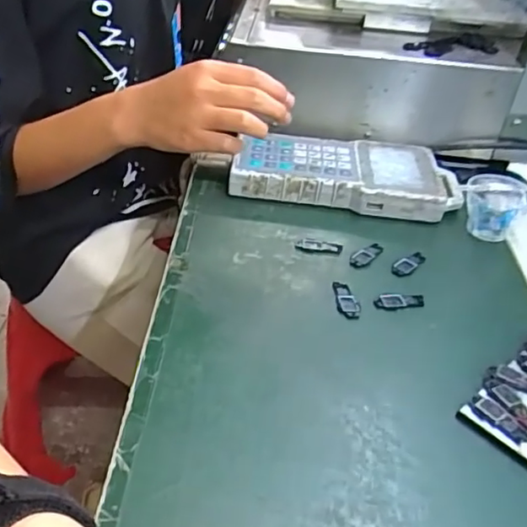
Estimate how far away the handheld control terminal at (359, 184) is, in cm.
60.2
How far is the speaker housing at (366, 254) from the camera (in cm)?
52.3
